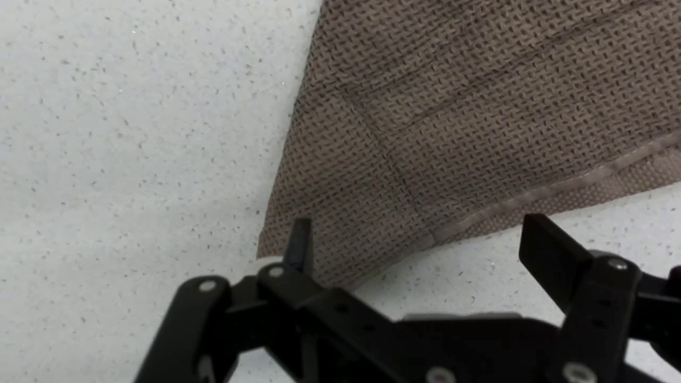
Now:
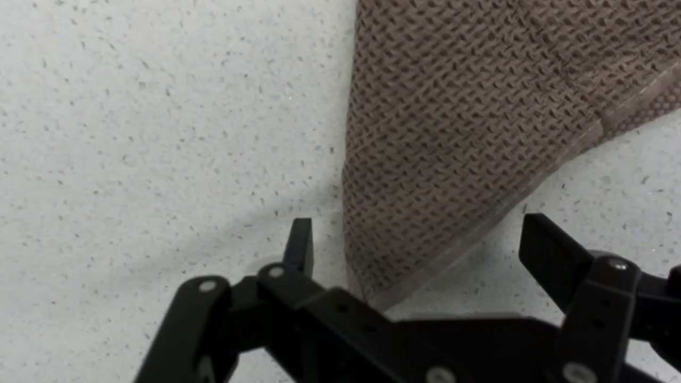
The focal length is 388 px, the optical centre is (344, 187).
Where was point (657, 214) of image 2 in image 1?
[466, 297]
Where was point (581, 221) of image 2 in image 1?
[419, 292]
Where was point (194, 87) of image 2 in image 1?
[162, 147]
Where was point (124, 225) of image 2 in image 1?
[82, 232]
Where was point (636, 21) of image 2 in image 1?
[460, 183]
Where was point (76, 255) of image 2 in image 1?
[34, 247]
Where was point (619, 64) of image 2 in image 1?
[448, 205]
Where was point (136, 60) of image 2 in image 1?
[120, 117]
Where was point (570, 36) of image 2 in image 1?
[419, 183]
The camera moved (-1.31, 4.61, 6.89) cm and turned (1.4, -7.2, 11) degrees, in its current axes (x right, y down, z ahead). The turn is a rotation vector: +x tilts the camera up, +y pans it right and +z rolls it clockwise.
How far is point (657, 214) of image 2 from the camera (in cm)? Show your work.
In image 1: (466, 297)
Lens distortion: small
Without the rotation = (466, 297) rotated by (-1.4, 7.2, -11) degrees = (544, 282)
Parallax in x = 544 − 657 = -113 px
Pixels from centre = 544 − 344 = 200 px
Depth = (focal length × move right − pixels from centre × move ahead) ÷ parallax = (388 × (-1.31) − 200 × 6.89) ÷ (-113) = (-508.28 − 1378) ÷ (-113) = -1886.28 ÷ (-113) = 16.7 cm
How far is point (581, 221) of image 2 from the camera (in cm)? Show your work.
In image 1: (419, 292)
Lens distortion: small
Without the rotation = (419, 292) rotated by (-1.4, 7.2, -11) degrees = (492, 284)
Parallax in x = 492 − 581 = -89 px
Pixels from centre = 492 − 344 = 148 px
Depth = (focal length × move right − pixels from centre × move ahead) ÷ parallax = (388 × (-1.31) − 148 × 6.89) ÷ (-89) = (-508.28 − 1019.72) ÷ (-89) = -1528 ÷ (-89) = 17.2 cm
